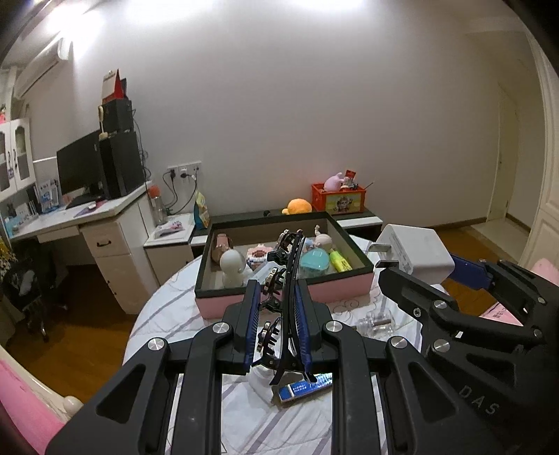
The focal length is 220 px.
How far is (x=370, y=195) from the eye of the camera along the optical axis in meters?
1.562

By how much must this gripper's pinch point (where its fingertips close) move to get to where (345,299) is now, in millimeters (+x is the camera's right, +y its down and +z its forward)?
(117, 77, 196)

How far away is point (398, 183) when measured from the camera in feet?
5.075

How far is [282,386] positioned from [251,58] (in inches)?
59.72

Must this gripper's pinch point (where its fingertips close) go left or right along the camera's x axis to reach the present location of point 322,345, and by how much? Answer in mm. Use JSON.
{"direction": "right", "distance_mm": 19}

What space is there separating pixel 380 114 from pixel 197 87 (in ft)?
4.228

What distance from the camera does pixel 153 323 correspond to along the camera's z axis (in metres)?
0.288

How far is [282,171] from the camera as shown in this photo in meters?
1.396

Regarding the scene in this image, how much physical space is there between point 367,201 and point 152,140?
1.632 m

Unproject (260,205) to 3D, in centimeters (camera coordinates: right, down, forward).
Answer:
(-9.4, -17.1, 148.1)

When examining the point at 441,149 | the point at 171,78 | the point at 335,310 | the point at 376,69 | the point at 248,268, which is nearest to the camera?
the point at 335,310

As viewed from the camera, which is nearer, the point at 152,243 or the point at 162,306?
the point at 162,306

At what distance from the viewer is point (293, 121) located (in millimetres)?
1260

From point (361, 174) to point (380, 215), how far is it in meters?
0.421

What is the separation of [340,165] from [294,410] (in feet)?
4.875

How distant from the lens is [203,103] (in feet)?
3.696

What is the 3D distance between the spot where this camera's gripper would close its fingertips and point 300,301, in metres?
0.034

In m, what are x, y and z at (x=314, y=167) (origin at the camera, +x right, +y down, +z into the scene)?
(0.277, -0.433, 1.414)

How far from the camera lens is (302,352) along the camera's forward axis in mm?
75

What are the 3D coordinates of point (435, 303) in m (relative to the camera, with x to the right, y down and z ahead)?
(0.074, 0.034, 0.075)

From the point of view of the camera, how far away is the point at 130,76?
927 mm

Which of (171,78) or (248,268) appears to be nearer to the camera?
(248,268)

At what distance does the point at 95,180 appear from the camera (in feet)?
3.439

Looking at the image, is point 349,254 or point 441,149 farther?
point 441,149

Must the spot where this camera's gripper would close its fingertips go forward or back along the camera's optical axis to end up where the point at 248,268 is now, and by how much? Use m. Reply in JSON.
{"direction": "forward", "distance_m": 0.236}

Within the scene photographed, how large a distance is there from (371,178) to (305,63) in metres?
0.974

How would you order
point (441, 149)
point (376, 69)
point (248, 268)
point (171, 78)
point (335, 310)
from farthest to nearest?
point (441, 149) > point (376, 69) > point (171, 78) > point (248, 268) > point (335, 310)
